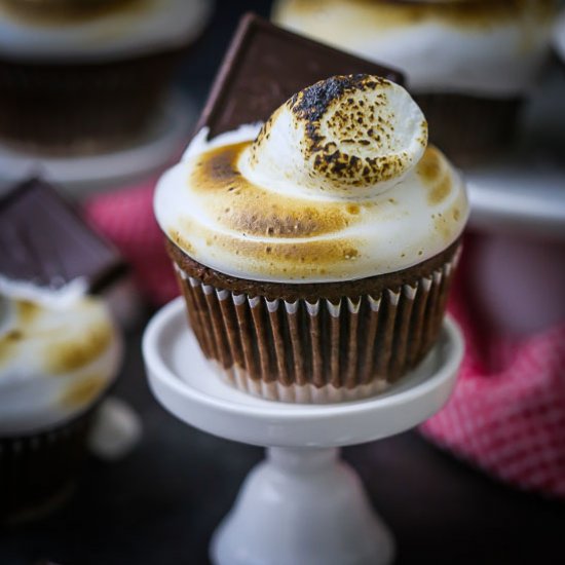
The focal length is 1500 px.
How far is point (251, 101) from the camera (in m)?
0.377
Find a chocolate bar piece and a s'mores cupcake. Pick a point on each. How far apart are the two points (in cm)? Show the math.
Chocolate bar piece: pixel (272, 73), depth ≈ 37.8 cm
S'mores cupcake: pixel (315, 241), depth ≈ 33.4 cm
Gap across the image ≈ 4.5 cm
Depth gap = 37.8 - 33.4 = 4.4 cm
Total distance = √(gap across the image² + depth gap²) = √(4.5² + 4.4²) = 6.3 cm
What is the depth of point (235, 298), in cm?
34.8
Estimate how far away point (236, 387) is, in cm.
37.2
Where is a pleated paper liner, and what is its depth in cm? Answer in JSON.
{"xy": [317, 335], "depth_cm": 35.0}
